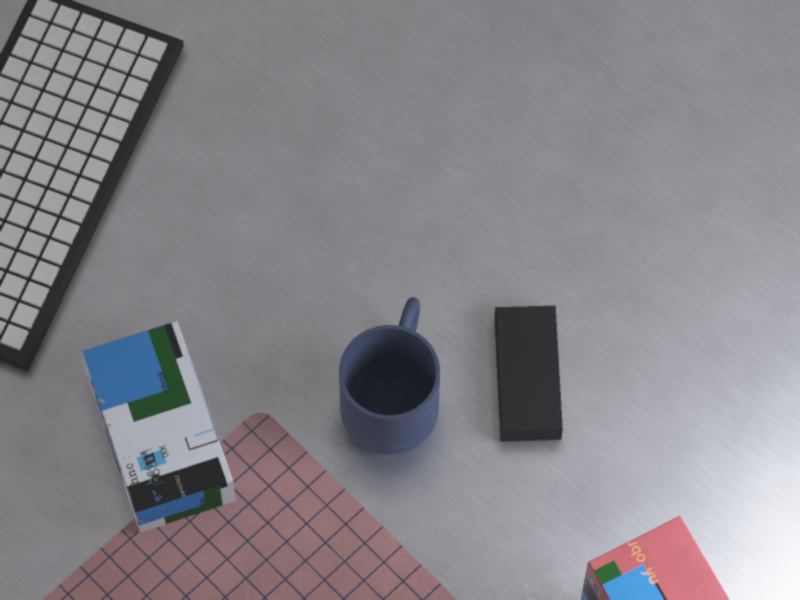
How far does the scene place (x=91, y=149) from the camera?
8.059 ft

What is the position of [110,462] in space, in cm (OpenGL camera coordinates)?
(-21.9, -12.3, -237.0)

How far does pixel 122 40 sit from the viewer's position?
8.170ft

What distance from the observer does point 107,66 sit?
248.5 centimetres

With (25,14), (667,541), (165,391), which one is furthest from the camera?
(25,14)

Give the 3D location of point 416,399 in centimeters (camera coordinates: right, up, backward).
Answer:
(1.3, -7.6, -238.7)

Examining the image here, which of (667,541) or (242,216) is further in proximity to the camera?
(242,216)

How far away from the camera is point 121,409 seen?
233.5 centimetres

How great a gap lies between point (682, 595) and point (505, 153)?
0.484 m

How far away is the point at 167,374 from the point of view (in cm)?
234.6

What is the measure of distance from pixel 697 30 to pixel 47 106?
0.522 metres

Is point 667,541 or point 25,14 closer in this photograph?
point 667,541

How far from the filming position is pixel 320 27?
251.5 centimetres

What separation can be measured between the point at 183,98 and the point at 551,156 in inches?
11.63

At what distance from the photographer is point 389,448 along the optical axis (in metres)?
2.361

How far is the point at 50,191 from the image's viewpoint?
8.002 ft

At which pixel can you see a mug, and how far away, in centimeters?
(390, 386), 239.1 centimeters

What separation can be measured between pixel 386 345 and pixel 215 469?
162mm
